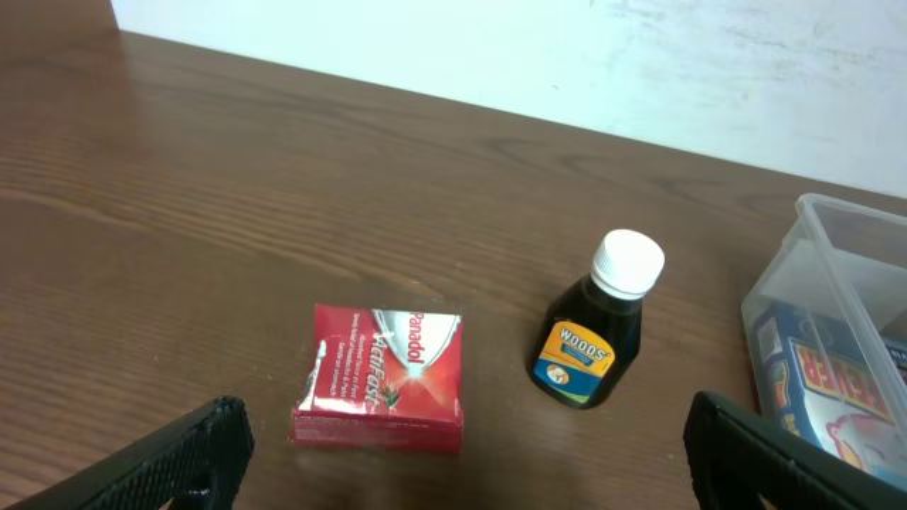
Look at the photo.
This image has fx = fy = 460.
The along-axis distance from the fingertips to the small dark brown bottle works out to 12.7 cm.
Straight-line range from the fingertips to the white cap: 14.7 cm.
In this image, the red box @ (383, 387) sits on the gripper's left.
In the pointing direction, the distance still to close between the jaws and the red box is 11.0 cm.
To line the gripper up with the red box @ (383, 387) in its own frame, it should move 3.7 cm left and 9.0 cm down.
